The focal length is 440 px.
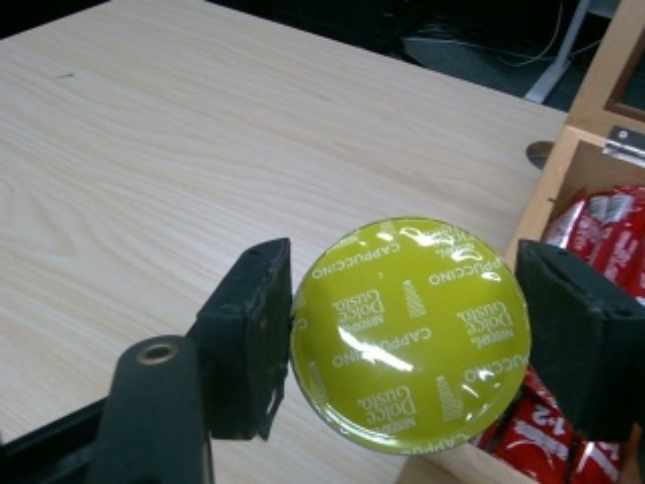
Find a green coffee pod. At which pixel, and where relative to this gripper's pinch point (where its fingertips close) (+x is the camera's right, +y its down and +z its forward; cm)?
[408, 333], offset (-0.4, 0.8, -3.2)

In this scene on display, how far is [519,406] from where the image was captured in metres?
0.163

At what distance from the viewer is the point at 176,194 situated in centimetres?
33.1

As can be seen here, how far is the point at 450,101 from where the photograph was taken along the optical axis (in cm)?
42.6

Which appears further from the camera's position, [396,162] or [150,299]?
[396,162]

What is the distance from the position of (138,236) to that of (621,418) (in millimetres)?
294

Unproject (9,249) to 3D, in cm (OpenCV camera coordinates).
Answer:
(-19.9, 0.5, 29.7)

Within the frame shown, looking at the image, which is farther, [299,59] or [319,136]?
[299,59]

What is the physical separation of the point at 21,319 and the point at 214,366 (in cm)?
24.5

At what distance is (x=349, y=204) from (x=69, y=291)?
0.187 meters

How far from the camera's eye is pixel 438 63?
1.785 m

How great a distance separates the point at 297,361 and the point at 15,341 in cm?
23.6

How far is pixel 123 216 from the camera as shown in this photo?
316 millimetres

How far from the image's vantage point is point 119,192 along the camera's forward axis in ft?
1.092

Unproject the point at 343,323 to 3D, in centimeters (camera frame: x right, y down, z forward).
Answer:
(0.4, 1.5, 8.2)

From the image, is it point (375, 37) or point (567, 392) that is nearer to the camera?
point (567, 392)

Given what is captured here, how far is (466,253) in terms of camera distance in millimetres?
85

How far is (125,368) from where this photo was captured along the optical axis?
64 mm
